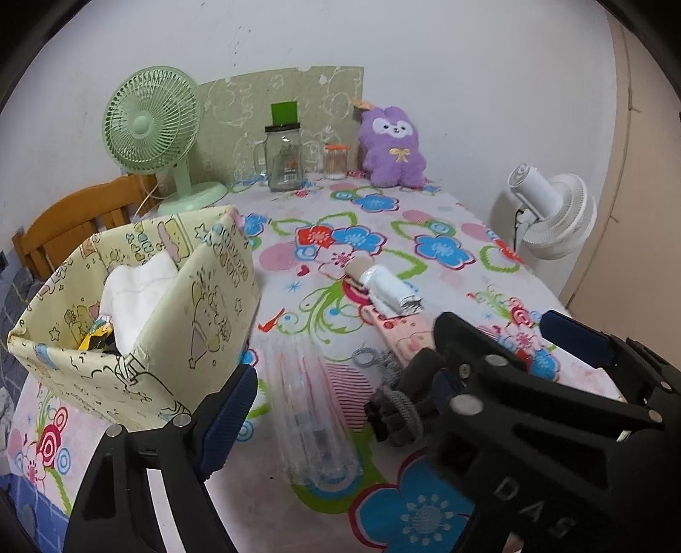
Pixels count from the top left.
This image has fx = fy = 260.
closest between the spot at x=503, y=169 and the spot at x=155, y=155:
spot at x=155, y=155
the spot at x=445, y=86 minus the spot at x=404, y=354 depth (cm):
28.5
depth at the spot at x=329, y=195 (cm):
46.7
